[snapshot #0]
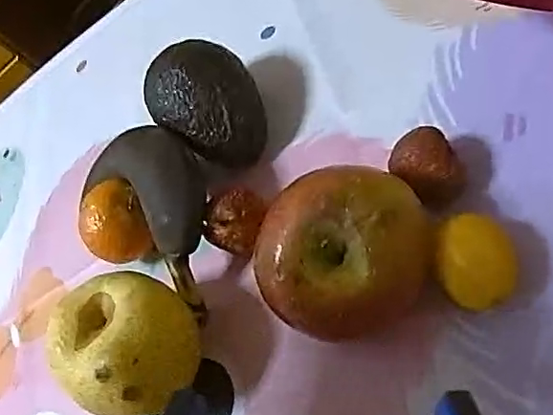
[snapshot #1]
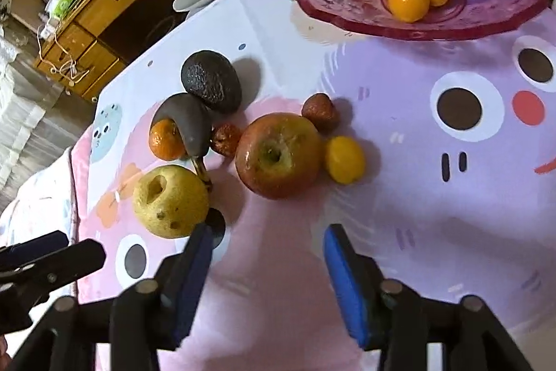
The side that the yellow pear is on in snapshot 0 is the left.
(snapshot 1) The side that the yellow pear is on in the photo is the left.
